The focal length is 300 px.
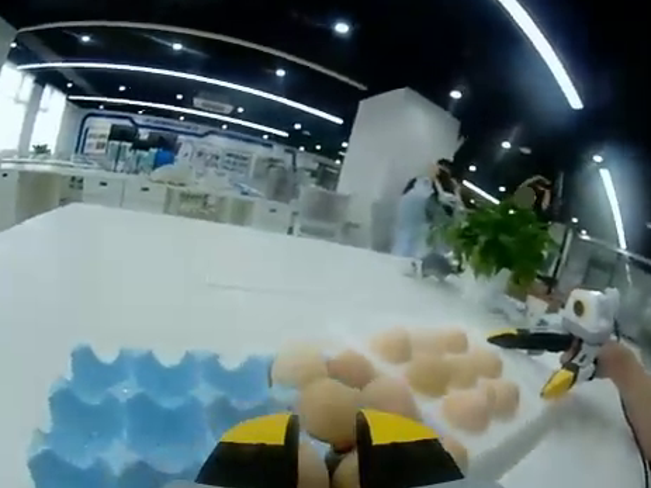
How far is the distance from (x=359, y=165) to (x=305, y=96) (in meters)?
1.76

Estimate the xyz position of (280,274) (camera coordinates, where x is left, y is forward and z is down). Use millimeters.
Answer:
(86, 566, 59)

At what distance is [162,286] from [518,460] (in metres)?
0.45

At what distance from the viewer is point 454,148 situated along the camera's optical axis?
3.73 meters

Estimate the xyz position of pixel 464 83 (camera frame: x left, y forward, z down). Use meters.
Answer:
(-1.708, 3.022, -2.030)

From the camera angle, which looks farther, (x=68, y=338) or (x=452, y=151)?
(x=452, y=151)

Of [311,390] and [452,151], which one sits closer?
[311,390]

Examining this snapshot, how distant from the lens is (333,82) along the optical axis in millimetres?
3986

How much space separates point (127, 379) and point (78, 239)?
18.12 inches

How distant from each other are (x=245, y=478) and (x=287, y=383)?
0.384ft

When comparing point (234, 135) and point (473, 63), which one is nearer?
point (473, 63)

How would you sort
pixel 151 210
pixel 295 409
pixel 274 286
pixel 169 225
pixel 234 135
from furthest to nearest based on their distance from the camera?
1. pixel 234 135
2. pixel 151 210
3. pixel 169 225
4. pixel 274 286
5. pixel 295 409

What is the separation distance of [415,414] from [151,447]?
163 mm

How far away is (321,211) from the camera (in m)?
3.11

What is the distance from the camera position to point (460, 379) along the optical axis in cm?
23.1

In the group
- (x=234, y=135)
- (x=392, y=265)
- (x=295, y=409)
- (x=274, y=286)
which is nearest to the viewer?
(x=295, y=409)

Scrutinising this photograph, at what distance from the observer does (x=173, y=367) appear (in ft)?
0.55

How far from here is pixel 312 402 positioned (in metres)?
0.15

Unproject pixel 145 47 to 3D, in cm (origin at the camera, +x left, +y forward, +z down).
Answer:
(270.0, 320.6, -312.8)

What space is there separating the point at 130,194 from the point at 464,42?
140.49 inches

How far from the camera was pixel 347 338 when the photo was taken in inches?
11.69

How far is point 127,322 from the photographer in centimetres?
24.3

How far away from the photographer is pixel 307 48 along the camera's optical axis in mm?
3312
